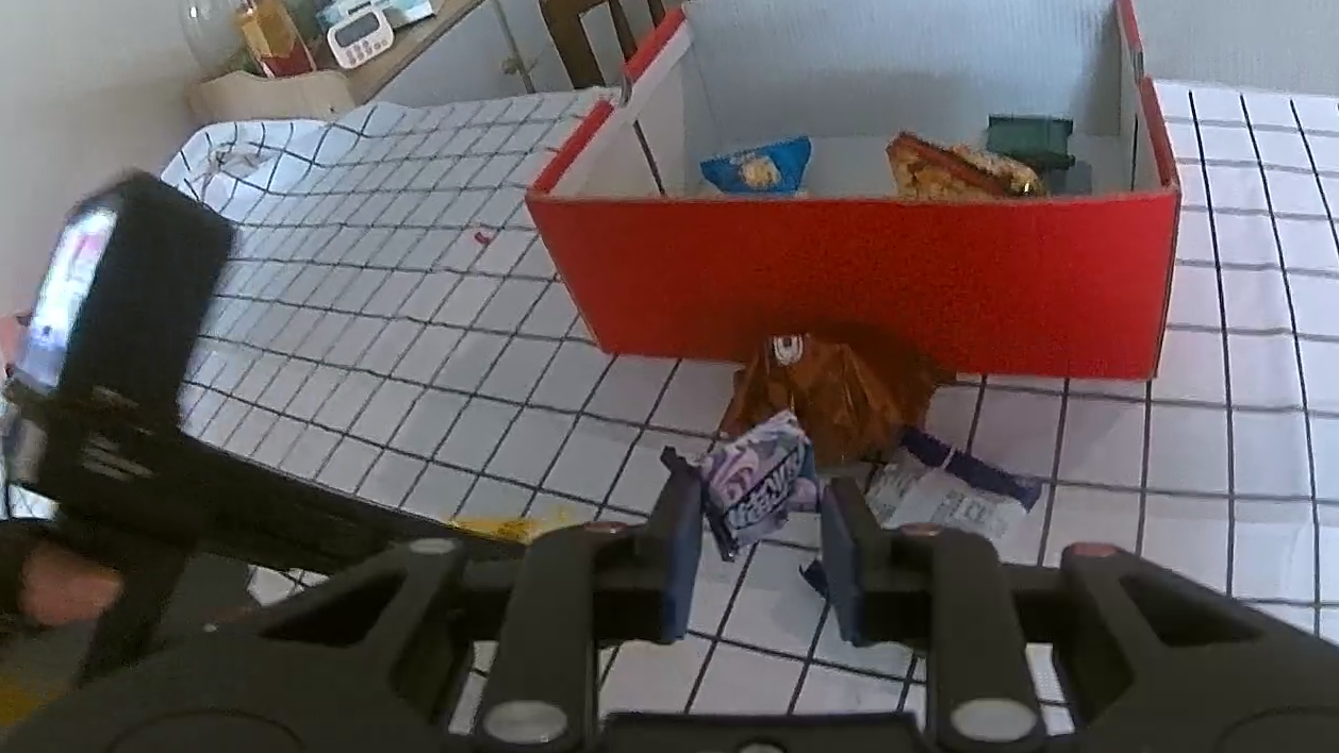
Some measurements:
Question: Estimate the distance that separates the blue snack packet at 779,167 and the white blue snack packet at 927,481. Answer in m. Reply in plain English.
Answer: Just about 0.228 m.

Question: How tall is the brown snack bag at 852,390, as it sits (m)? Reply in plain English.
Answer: I'd say 0.051 m.

